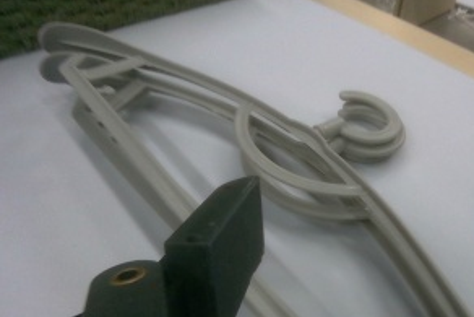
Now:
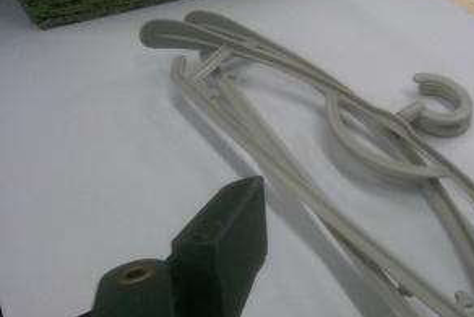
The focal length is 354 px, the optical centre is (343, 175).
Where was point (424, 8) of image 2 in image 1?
[340, 27]
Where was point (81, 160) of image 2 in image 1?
out of view
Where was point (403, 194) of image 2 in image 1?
[329, 236]
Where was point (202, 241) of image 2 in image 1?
on the gripper
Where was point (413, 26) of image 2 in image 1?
[330, 46]
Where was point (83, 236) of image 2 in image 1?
out of view
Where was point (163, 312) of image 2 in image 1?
on the gripper
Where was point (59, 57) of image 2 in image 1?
out of view
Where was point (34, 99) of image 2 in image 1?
out of view
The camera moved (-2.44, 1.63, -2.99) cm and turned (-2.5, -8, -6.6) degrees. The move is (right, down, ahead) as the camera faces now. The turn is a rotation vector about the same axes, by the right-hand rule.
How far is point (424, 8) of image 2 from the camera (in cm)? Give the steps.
In image 1: (340, 27)
Lens distortion: small
With the camera's turn undone = (340, 27) rotated by (2.5, 8, 6.6) degrees = (409, 10)
Shift in x = 409 - 424 = -15 px
Pixels from centre = 409 - 343 = 66 px
Depth = (focal length * move right - pixels from centre * move ahead) / shift = (354 * (-2.44) - 66 * (-2.99)) / (-15) = (-863.76 - (-197.34)) / (-15) = -666.42 / (-15) = 44.4 cm
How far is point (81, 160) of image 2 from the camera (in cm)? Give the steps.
In image 1: out of view, so can't triangulate
Depth by eye: about 25.3 cm
